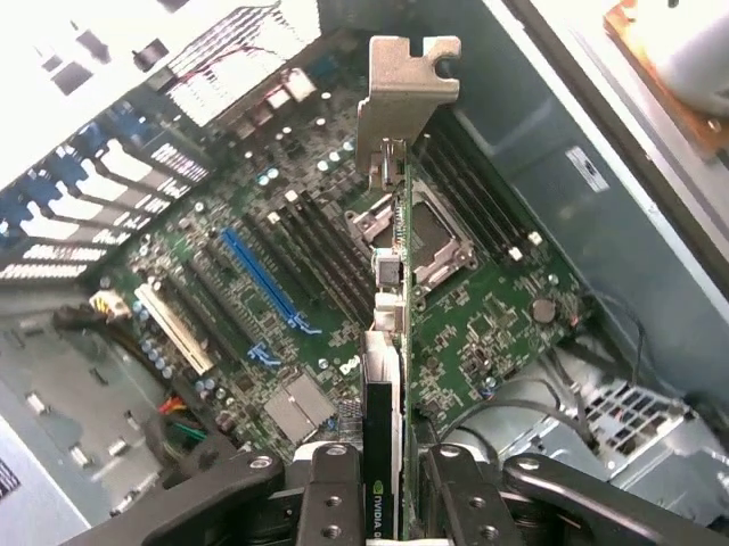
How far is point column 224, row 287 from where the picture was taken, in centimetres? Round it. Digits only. 37
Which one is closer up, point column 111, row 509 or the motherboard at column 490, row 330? point column 111, row 509
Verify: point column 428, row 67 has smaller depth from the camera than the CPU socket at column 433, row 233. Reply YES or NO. YES
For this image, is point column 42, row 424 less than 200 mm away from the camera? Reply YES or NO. NO
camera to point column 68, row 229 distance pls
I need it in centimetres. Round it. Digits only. 29
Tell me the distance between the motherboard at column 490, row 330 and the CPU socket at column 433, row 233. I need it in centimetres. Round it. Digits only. 9
